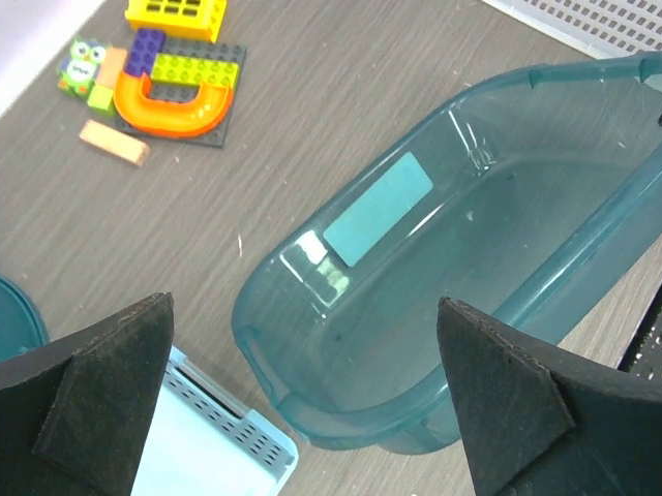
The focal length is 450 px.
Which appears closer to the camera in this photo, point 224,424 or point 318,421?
point 318,421

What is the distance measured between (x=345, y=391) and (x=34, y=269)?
350mm

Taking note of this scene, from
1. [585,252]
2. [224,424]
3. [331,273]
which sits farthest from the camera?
[331,273]

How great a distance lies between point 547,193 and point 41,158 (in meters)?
0.55

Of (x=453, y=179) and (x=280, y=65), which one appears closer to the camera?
(x=453, y=179)

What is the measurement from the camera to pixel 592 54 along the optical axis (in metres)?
0.52

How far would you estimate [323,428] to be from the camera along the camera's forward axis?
0.24 m

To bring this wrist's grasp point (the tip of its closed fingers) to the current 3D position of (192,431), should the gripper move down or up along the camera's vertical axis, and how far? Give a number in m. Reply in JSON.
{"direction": "down", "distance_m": 0.125}

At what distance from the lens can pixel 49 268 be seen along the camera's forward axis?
45.8 centimetres

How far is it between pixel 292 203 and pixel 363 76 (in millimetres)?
170

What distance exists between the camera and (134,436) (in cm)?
11.5

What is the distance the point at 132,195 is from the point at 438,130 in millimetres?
330

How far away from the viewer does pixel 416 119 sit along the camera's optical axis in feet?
1.63

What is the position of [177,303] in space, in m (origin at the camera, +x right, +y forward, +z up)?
(-0.157, 0.449, -0.056)

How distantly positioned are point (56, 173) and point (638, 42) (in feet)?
2.13

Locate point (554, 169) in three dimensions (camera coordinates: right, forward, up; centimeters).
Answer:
(22.1, 45.1, 7.7)

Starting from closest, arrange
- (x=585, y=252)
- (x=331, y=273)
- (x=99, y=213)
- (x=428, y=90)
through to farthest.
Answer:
(x=585, y=252) → (x=331, y=273) → (x=99, y=213) → (x=428, y=90)

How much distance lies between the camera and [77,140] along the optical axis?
1.618ft

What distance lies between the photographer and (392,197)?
0.45 metres

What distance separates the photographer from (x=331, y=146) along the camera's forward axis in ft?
1.61

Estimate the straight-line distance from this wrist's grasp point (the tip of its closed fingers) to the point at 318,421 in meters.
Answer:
0.13

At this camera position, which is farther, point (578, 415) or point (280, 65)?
point (280, 65)

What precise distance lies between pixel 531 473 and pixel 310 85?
484 mm

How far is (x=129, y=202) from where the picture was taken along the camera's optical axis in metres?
0.47

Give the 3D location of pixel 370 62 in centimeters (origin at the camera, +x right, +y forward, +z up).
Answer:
(4.5, 51.5, 21.3)

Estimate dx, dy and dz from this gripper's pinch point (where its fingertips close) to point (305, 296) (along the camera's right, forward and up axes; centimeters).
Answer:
(-1.6, 28.4, -2.8)

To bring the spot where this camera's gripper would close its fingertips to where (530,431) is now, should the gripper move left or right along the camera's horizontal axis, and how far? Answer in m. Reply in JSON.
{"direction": "right", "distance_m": 0.048}
